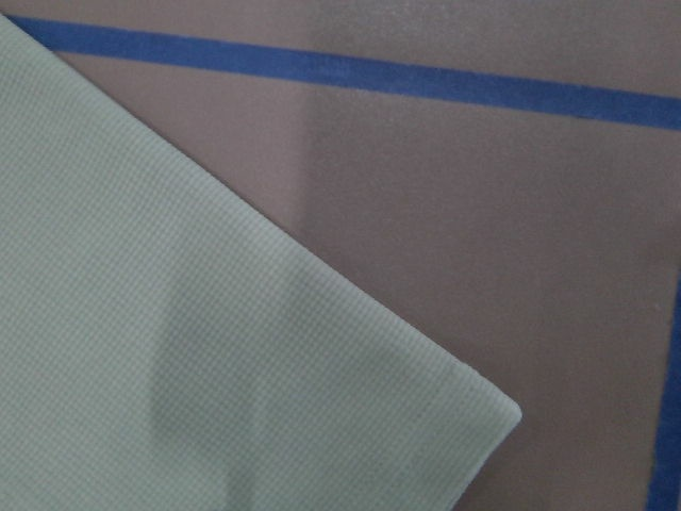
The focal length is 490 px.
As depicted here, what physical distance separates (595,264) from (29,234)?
0.185 metres

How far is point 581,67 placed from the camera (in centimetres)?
15.6

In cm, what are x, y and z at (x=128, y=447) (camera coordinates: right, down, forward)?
(-7.1, 6.4, 16.3)

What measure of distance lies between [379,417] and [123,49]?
0.147 meters

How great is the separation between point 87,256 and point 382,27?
0.122 meters

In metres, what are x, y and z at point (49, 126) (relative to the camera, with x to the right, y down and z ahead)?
(-0.098, -0.043, 0.164)

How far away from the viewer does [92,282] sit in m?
0.163

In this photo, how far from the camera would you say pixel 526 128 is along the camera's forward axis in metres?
0.157

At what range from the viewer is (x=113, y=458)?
163 mm

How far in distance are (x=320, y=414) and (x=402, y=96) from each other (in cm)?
10.6

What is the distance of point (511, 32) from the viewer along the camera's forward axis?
0.157m

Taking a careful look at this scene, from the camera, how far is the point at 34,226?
0.538ft

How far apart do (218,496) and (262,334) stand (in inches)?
2.18

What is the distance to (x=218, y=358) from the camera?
16.2 cm

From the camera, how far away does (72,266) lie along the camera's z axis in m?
0.163

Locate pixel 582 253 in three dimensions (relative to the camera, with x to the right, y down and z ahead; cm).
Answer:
(7.6, 0.0, 15.6)

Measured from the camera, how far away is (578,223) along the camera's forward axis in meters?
0.156

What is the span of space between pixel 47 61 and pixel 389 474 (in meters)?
0.177
